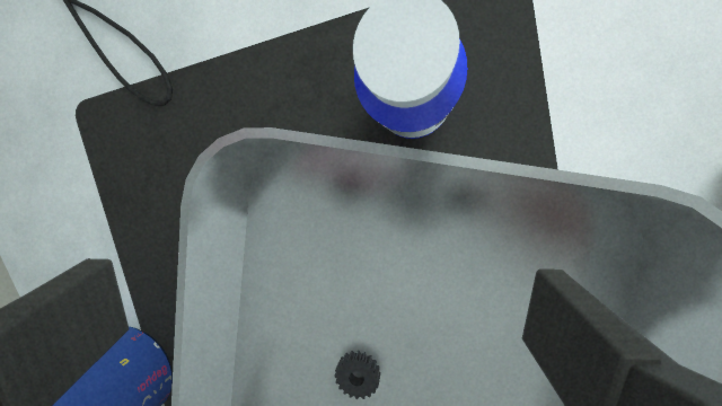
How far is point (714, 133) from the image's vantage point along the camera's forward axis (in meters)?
0.167

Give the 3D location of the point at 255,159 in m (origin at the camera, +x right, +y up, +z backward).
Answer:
(-0.065, 0.027, -0.200)

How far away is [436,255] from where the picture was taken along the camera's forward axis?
199 mm

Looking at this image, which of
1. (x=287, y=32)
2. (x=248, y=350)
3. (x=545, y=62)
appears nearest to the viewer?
(x=545, y=62)

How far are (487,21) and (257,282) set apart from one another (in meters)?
0.215

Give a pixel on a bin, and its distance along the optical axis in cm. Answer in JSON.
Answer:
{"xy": [417, 271], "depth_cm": 20.3}

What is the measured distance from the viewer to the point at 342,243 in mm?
209

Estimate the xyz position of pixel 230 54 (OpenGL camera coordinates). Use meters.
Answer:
(-0.083, 0.095, -0.207)

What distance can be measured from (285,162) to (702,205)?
0.648 feet

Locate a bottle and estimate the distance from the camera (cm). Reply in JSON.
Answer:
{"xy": [408, 64], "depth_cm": 9.2}

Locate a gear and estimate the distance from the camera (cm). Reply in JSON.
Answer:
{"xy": [357, 382], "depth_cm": 21.6}

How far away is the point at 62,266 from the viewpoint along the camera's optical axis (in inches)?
10.19

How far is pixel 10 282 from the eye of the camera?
44.0cm

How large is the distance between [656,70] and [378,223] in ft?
0.548

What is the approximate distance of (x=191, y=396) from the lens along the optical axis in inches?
7.51

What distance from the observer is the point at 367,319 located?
0.214 meters

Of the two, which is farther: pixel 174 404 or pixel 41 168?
pixel 41 168

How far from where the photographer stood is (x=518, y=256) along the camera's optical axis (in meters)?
0.190

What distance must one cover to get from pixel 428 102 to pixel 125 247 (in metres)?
0.251
